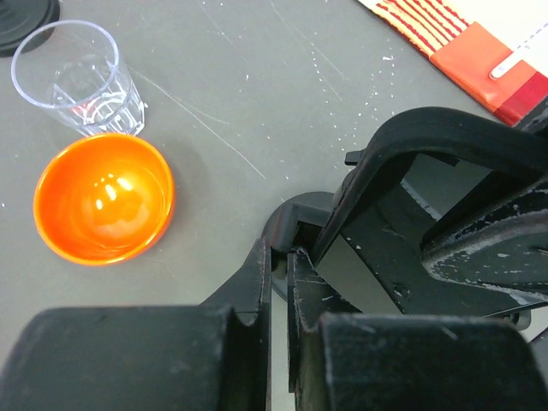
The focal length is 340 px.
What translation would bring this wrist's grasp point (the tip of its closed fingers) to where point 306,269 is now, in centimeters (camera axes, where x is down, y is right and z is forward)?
(0.1, 0.8, -4.2)

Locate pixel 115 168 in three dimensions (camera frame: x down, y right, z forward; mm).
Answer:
(-34, -148, 303)

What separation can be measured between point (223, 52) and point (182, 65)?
0.156 feet

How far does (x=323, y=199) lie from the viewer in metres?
0.321

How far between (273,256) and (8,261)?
313mm

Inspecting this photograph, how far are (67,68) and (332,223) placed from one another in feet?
1.022

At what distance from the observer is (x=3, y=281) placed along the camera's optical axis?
305 millimetres

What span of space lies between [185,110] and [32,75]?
133 mm

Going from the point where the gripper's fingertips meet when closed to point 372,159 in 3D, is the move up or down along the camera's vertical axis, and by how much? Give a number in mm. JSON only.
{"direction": "up", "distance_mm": 30}

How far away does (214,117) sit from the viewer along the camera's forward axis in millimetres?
355

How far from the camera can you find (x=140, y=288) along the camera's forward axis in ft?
1.004

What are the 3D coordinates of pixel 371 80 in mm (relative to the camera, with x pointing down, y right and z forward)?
(-140, 103, 371)

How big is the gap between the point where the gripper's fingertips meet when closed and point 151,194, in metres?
0.196

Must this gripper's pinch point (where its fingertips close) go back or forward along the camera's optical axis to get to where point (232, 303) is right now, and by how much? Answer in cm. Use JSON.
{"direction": "back", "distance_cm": 6.9}

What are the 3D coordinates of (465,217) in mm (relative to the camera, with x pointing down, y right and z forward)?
(3, 47, 83)

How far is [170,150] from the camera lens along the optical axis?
1.128 feet

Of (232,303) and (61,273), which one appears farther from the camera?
(61,273)

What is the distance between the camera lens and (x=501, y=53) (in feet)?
1.250

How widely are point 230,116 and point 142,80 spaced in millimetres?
108

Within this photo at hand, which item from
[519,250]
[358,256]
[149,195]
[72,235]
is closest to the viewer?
[519,250]

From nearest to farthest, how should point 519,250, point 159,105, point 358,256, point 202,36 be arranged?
point 519,250 < point 358,256 < point 159,105 < point 202,36

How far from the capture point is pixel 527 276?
0.267 feet

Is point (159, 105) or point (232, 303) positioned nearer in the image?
point (232, 303)

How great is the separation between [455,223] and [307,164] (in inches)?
10.25

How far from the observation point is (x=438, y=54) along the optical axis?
1.227ft

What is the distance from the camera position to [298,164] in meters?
0.342

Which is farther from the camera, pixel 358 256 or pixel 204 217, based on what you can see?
pixel 204 217
